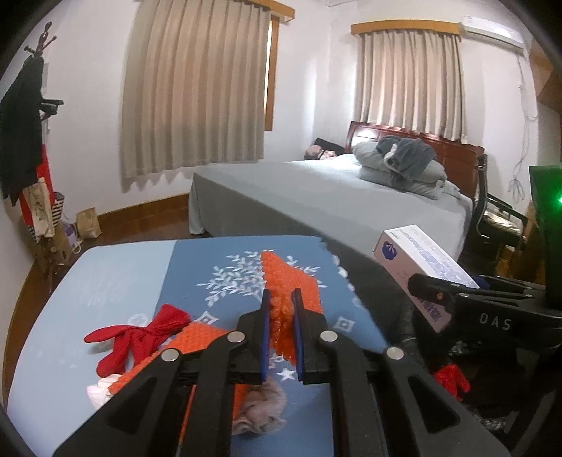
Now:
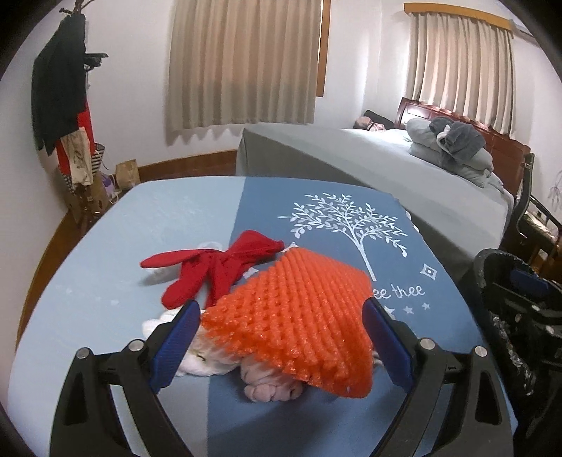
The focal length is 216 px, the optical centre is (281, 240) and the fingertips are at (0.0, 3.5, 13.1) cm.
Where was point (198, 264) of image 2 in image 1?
[124, 339]
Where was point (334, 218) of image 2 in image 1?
[250, 280]
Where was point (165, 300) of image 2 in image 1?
[98, 371]
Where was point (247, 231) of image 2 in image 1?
[165, 305]
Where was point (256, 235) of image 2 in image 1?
[171, 309]
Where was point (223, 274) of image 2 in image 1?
[140, 347]
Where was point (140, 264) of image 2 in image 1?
[84, 340]
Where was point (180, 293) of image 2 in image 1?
[107, 365]
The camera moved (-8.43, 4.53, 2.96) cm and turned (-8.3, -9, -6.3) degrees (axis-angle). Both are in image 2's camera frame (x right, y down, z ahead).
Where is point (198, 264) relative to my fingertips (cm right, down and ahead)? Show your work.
Match in image 1: (124, 339)
Lens distortion: too large to triangulate
Depth ≈ 19.0 cm
Right of the camera ≈ -7.7 cm
Down from the camera ≈ 2.2 cm
Offset = (right, down, depth) - fingertips = (-7.7, 2.2, 19.0) - (0.0, 3.5, 13.1) = (-7.7, -1.3, 5.9) cm
Would the fingertips close on that exact spot? no
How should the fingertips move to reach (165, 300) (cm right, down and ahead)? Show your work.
Match in image 1: (98, 371)
Lens distortion: too large to triangulate
Depth ≈ 13.6 cm
Right of the camera ≈ -8.4 cm
Down from the camera ≈ 4.4 cm
Offset = (right, down, depth) - fingertips = (-8.4, 4.4, 13.6) - (0.0, 3.5, 13.1) = (-8.4, 0.9, 0.5) cm
Would the fingertips close on that exact spot? no
